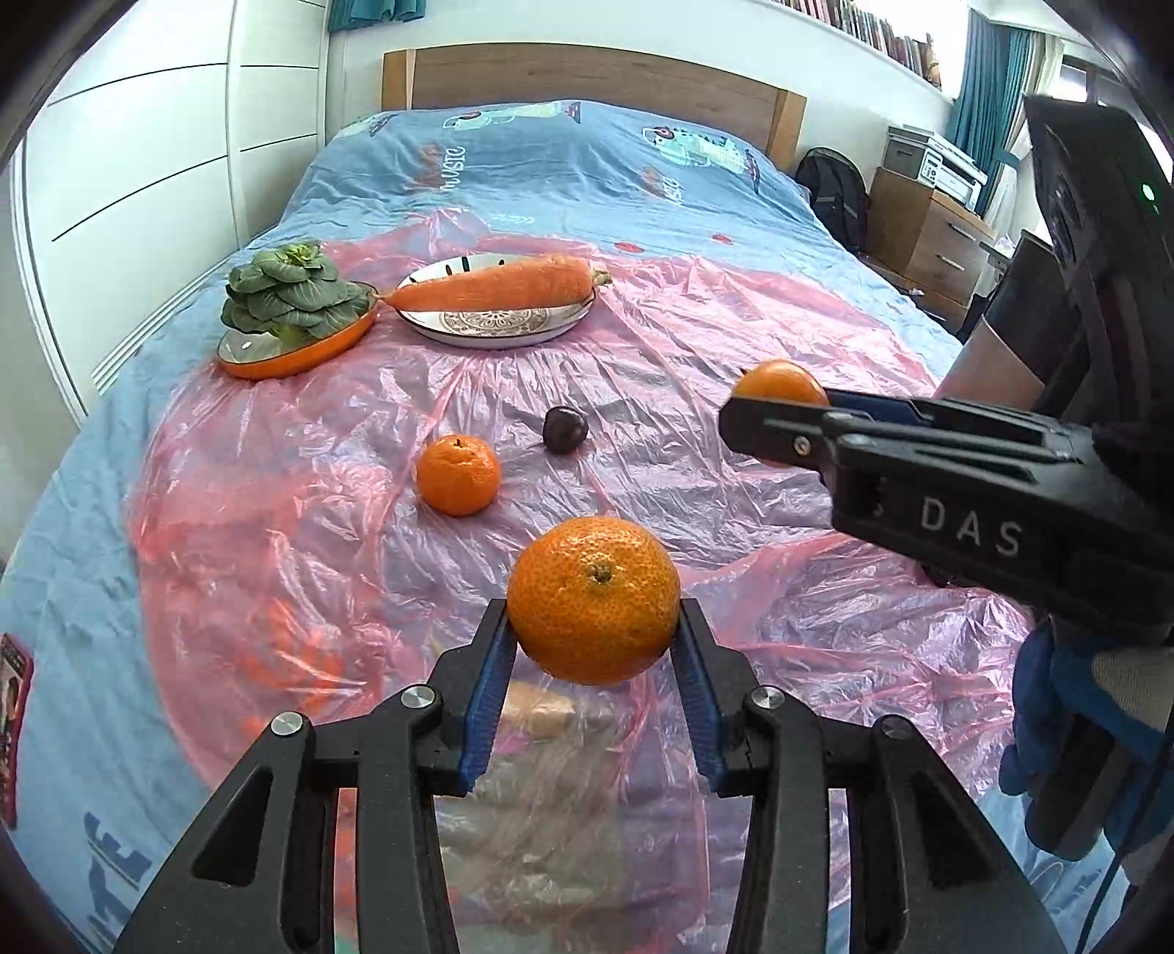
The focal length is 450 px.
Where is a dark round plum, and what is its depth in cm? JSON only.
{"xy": [564, 428], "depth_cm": 26.8}
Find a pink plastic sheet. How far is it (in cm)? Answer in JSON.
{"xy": [299, 581], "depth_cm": 18.1}
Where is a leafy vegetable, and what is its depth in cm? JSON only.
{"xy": [291, 293], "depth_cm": 29.7}
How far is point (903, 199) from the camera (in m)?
1.181
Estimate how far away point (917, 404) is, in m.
0.125
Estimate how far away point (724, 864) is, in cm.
12.7
